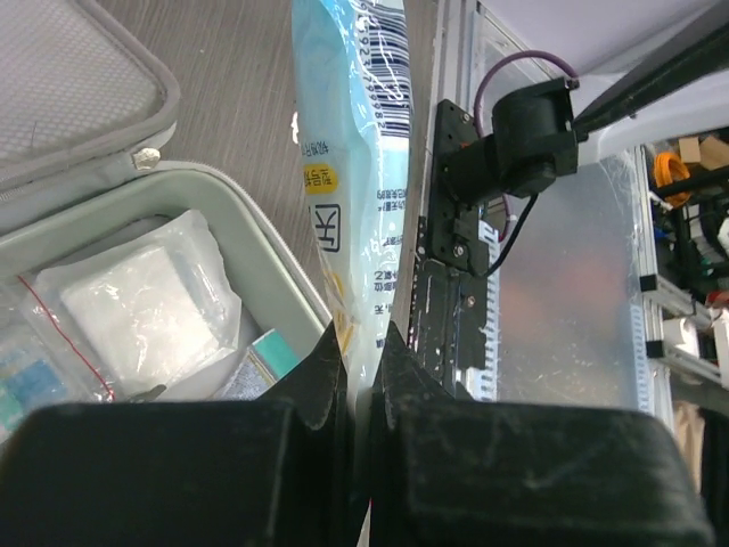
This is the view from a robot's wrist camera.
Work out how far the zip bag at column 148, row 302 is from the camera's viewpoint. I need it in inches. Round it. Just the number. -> 10
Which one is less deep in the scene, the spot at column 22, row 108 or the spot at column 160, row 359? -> spot at column 22, row 108
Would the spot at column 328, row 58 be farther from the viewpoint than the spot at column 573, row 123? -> No
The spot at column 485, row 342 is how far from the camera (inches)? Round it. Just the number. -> 19
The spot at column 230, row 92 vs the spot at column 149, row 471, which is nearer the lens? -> spot at column 149, row 471
